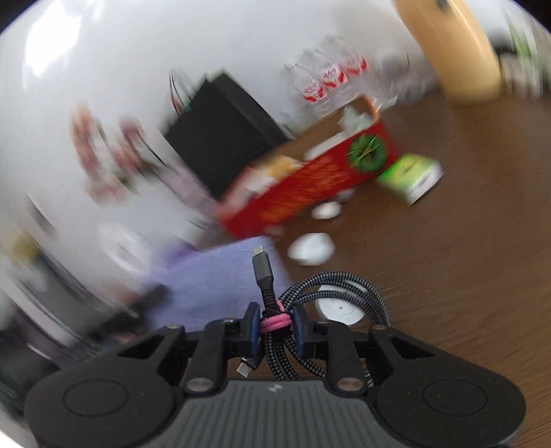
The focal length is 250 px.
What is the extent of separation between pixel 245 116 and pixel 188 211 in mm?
540

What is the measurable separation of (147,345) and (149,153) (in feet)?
2.527

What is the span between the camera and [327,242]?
1.033ft

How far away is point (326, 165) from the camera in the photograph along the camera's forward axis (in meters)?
0.348

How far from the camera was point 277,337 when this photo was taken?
0.131m

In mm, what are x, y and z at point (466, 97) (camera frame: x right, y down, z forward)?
(334, -265, 293)

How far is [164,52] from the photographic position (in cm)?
54.3

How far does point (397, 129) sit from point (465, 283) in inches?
14.16

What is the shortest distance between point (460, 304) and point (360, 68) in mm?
537

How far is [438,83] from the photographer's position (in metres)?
0.420

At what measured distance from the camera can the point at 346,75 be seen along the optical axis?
47.5 cm

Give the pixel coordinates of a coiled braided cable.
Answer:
[332, 295]

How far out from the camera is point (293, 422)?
4.4cm

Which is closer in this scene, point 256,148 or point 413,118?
point 413,118

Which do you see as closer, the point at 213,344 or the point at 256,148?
the point at 213,344

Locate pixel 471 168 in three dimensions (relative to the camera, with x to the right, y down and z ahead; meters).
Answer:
(0.221, -0.090, 0.216)

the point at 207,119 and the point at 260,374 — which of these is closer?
the point at 260,374

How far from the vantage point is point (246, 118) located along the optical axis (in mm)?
552
